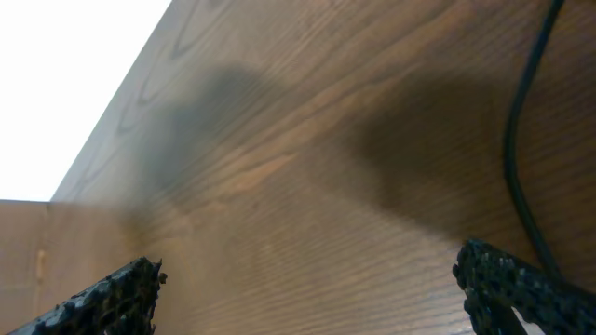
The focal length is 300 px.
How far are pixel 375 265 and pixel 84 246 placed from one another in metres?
0.577

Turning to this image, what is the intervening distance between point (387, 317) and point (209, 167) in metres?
0.213

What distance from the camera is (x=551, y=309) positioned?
6.0 centimetres

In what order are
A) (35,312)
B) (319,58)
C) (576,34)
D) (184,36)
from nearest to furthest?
(576,34), (319,58), (184,36), (35,312)

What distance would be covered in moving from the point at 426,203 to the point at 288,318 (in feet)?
0.410

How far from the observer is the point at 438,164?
0.525 ft

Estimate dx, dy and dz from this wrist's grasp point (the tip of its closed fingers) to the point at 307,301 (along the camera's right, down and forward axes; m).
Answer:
(0.009, 0.056, 0.107)

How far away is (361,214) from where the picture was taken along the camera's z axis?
0.185m

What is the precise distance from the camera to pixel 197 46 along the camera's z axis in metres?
0.365

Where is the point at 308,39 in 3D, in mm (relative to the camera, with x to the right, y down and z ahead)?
(11, -101, 240)

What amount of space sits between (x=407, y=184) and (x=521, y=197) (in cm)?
5.2

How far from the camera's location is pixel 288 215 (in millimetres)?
225

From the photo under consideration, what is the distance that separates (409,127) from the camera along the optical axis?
174 mm

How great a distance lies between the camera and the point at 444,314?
0.147 meters

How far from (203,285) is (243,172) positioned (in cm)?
11.5

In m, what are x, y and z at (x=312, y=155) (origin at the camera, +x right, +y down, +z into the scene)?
(0.012, -0.007, 0.219)

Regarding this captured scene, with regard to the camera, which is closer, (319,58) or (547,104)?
(547,104)

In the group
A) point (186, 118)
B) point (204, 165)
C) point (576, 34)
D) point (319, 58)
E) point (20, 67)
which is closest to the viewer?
point (576, 34)

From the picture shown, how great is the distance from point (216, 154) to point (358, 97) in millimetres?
160

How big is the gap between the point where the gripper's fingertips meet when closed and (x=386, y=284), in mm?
95

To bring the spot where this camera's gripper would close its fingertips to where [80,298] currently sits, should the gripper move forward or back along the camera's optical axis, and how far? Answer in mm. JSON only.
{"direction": "back", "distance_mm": 25}

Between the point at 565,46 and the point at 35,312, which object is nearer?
the point at 565,46

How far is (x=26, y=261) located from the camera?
0.721 metres

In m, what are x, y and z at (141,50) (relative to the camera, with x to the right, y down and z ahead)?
(-0.255, -0.191, 0.497)

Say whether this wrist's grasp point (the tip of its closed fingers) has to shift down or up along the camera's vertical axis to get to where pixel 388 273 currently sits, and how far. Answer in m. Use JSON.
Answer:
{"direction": "down", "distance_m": 0.025}

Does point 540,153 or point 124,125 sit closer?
point 540,153

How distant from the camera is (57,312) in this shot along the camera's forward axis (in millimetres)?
65
